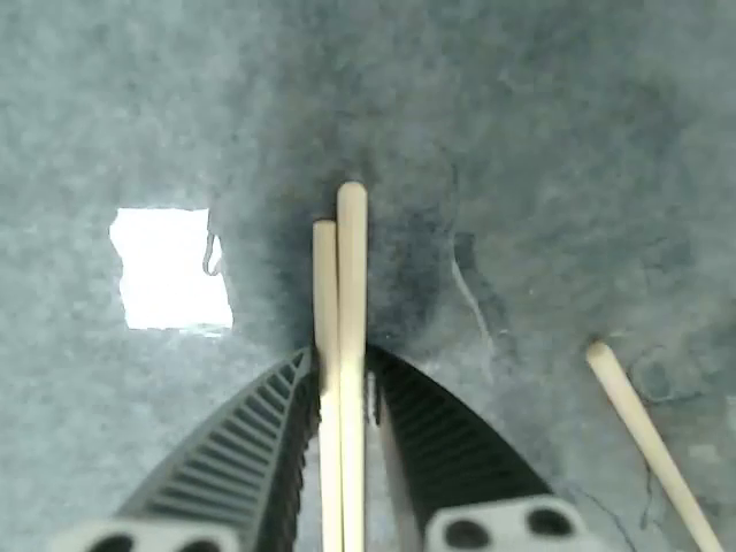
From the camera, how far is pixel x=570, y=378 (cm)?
11.8 cm.
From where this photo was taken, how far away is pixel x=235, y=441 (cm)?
Its depth is about 9.2 cm.
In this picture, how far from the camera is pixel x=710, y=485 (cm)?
About 13.8 cm from the camera.
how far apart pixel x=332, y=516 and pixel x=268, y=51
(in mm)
~106 mm
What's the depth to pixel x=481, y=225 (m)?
I'd say 0.099 m.
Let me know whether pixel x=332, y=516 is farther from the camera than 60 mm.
Yes
